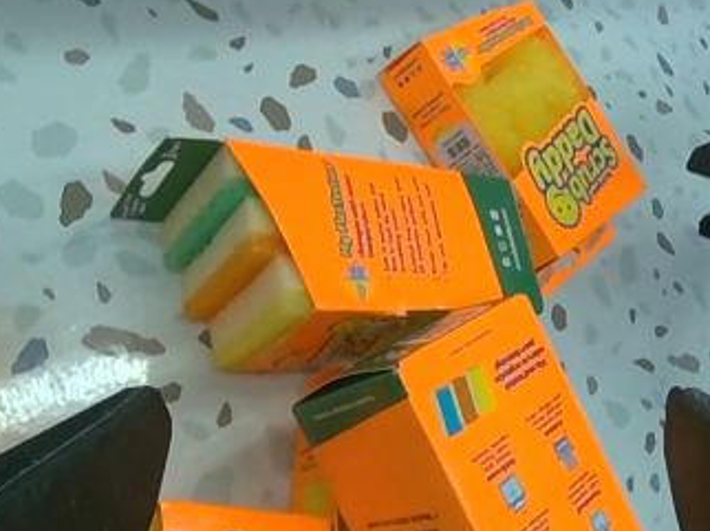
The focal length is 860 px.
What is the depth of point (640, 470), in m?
0.482
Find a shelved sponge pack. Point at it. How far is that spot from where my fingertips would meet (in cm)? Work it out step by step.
Where the fingertips would meet: pixel (411, 403), depth ≈ 14.8 cm
Shelved sponge pack: pixel (309, 254), depth ≈ 30.9 cm
Forward = object depth − fingertip depth = 30.9 − 14.8 = 16.1 cm
Right of the fingertips ≈ -4.6 cm
Down from the fingertips ≈ -2.7 cm
Total distance = √(forward² + right² + down²) = √(16.1² + (-4.6)² + (-2.7)²) = 17.0 cm
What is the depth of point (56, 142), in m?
0.344
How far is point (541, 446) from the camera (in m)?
0.293
